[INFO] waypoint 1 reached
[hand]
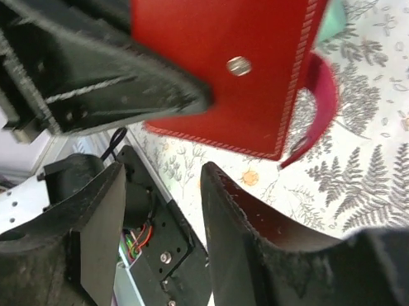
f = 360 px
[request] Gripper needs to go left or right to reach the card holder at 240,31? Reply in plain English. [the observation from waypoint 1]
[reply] My answer: right.
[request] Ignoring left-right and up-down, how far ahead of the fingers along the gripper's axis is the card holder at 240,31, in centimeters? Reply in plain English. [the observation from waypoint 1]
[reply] 3.2 cm or so.
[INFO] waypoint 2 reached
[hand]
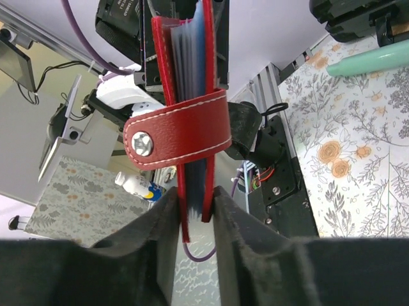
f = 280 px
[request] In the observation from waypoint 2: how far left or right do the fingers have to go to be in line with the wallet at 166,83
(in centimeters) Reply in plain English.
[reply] 1.2 cm to the left, roughly.
